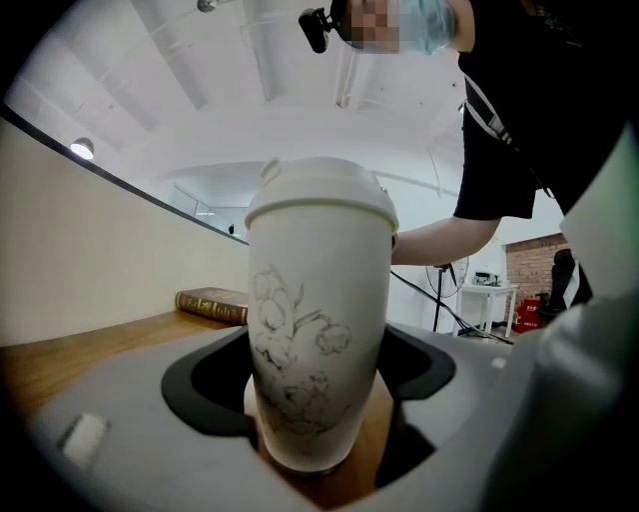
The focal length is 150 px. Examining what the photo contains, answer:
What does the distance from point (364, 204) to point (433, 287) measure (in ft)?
6.336

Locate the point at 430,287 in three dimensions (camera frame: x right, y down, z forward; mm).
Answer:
(1427, 426, 1612)

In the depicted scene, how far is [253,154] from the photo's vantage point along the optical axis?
1.654 metres

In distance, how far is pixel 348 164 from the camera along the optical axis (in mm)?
67

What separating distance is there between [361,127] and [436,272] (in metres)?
2.222

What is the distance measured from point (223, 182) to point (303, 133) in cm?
259.8

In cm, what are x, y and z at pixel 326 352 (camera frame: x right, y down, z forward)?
(0.4, 4.5, 6.1)

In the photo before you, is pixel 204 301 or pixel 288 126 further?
pixel 288 126

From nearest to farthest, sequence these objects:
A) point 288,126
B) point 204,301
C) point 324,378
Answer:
point 324,378, point 204,301, point 288,126

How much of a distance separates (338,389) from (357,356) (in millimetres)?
22

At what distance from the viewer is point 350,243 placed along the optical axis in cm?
6.3

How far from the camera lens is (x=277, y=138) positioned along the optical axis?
169.8cm

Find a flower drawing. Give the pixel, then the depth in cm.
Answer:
[318,331], 6.1 cm

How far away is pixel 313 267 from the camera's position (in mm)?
62

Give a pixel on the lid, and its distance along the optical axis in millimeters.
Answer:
(321, 195), 62 millimeters

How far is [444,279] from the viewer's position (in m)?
1.379

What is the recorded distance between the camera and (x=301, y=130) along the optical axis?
5.683ft

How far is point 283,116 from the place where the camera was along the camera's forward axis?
1.755m
